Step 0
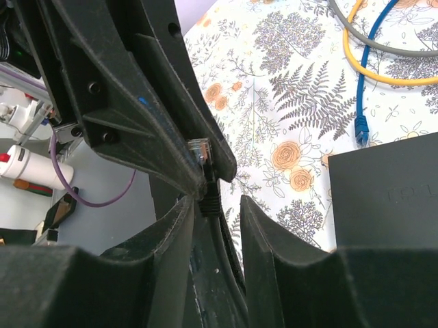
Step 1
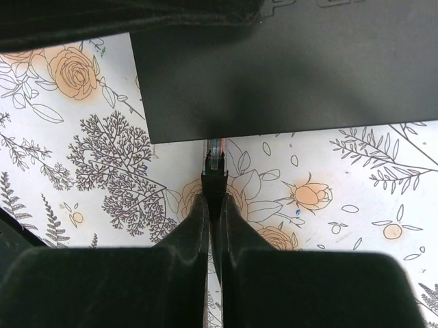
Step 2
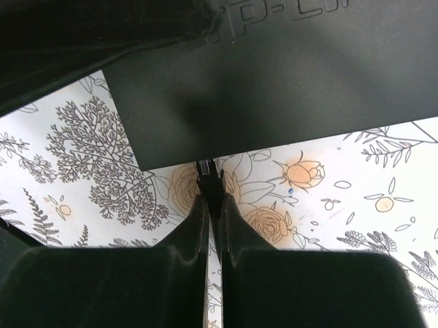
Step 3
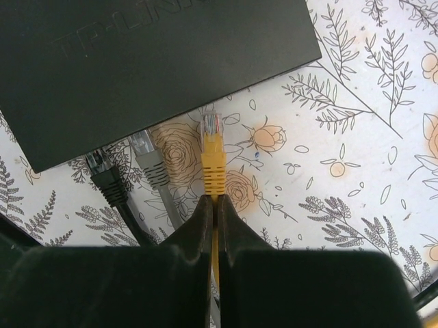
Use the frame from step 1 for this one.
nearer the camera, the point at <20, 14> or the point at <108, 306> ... point at <108, 306>
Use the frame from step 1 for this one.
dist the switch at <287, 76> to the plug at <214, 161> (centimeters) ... 5
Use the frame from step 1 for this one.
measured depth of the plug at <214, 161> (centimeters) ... 14
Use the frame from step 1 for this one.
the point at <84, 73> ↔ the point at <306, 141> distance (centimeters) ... 12
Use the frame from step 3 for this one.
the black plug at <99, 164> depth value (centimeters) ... 15
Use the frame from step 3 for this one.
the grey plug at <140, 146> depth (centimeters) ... 15
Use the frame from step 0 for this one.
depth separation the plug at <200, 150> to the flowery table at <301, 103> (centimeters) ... 23
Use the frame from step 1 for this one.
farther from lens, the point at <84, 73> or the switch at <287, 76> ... point at <84, 73>
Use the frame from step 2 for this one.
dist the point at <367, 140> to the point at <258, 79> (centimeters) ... 7
